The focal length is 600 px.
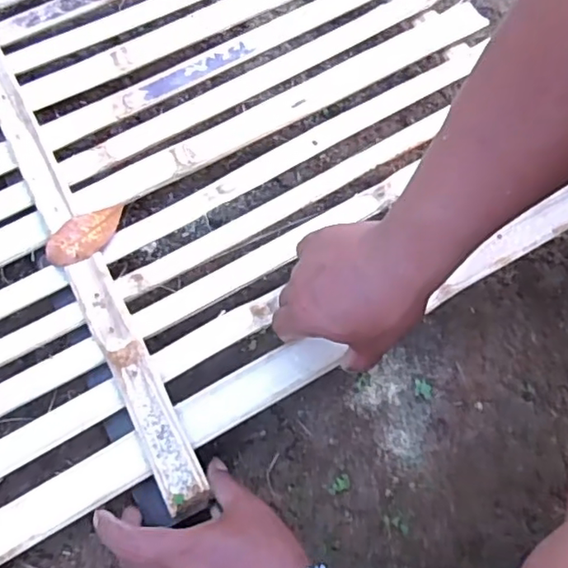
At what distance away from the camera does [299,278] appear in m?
0.442

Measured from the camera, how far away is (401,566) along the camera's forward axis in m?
0.497

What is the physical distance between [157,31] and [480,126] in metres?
0.407

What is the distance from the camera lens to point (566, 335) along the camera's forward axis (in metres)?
0.590

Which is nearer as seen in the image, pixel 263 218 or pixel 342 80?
pixel 263 218

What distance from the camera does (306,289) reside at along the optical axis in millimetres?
429

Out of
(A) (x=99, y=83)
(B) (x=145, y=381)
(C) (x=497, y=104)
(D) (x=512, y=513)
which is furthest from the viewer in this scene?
(A) (x=99, y=83)

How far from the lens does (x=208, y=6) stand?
62.7 cm

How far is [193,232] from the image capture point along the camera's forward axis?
575 millimetres

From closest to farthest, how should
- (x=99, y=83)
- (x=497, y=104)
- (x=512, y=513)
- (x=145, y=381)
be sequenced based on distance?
(x=497, y=104), (x=145, y=381), (x=512, y=513), (x=99, y=83)

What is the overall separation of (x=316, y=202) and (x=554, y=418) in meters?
0.288

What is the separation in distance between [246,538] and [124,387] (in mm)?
146

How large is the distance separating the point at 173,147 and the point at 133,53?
0.403 ft

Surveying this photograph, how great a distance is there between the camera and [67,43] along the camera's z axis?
0.607 metres

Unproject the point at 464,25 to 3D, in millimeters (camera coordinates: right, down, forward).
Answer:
(183, -263, 620)

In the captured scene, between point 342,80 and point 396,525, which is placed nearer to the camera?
point 396,525

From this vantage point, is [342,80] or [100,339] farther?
[342,80]

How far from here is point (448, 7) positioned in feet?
2.058

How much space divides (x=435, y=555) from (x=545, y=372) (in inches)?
7.75

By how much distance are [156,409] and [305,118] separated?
11.97 inches

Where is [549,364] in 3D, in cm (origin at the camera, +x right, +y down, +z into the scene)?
(24.6, 7.5, 57.9)

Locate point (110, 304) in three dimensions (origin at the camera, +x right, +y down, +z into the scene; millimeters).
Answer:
(-144, 17, 490)

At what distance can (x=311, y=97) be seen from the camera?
579 millimetres
